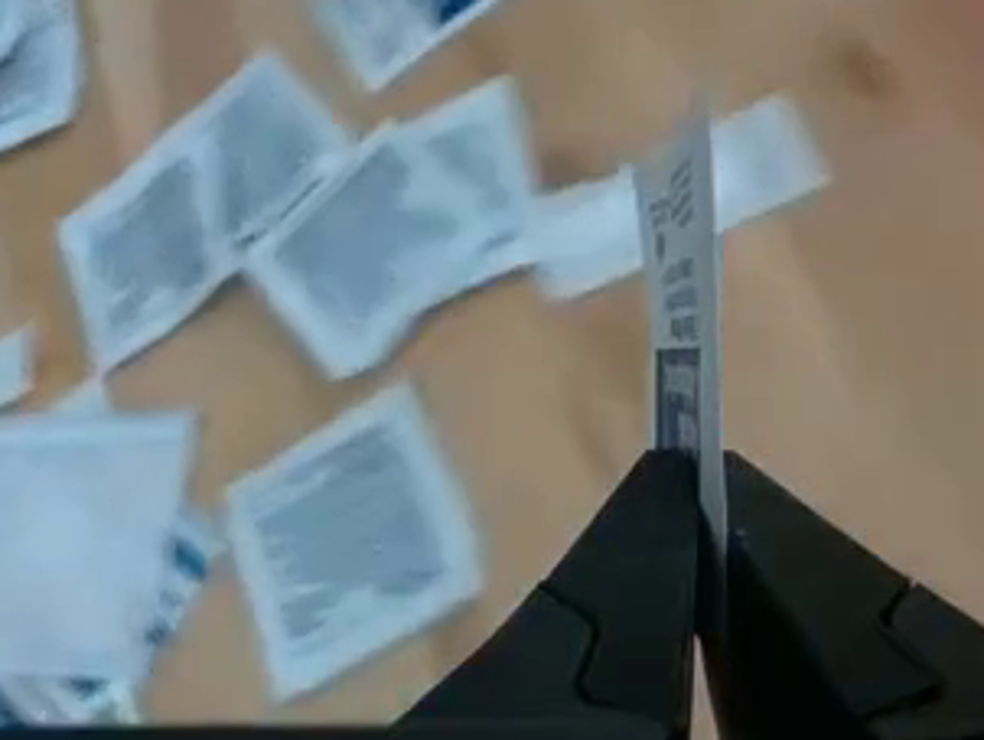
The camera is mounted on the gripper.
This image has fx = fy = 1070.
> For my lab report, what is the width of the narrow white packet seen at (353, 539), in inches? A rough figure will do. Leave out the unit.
2
